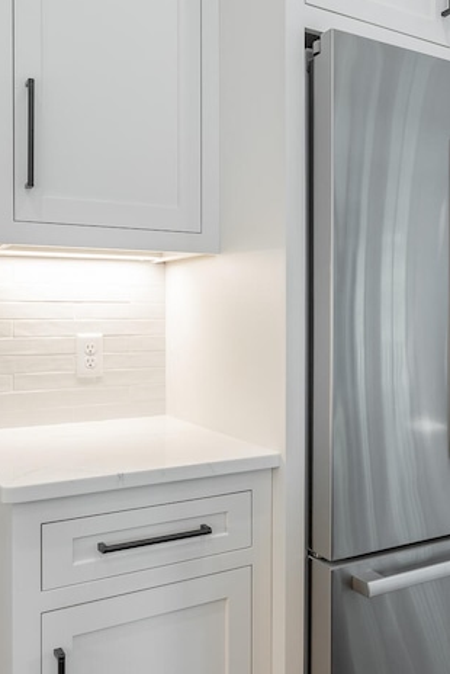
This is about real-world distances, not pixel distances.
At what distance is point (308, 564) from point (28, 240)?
93 cm

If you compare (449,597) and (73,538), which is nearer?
(73,538)

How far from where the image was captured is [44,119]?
5.28 ft

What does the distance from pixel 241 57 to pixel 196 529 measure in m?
1.07

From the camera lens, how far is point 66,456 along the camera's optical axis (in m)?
1.60

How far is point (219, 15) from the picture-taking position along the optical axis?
5.93 ft

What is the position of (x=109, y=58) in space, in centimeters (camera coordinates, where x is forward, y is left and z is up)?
(167, 26, 64)

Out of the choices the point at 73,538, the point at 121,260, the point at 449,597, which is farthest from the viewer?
the point at 121,260

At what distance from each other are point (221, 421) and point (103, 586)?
542 millimetres

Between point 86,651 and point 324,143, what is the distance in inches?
43.5

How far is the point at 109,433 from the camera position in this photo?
192cm

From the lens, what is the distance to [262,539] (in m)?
1.60

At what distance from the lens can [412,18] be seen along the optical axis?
1.71 metres

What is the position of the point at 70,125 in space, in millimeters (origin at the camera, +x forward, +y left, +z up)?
(1637, 342, 471)

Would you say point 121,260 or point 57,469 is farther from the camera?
point 121,260

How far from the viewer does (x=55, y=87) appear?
1.62m

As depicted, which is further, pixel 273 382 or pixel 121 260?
pixel 121 260

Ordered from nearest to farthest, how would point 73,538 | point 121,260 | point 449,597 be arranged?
point 73,538
point 449,597
point 121,260

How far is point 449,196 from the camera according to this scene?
163cm

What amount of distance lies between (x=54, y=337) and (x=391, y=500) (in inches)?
39.2

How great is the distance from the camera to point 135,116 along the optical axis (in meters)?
1.71

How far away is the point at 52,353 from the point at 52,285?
19 cm

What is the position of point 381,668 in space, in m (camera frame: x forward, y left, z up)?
(1.58, -0.34, -0.71)
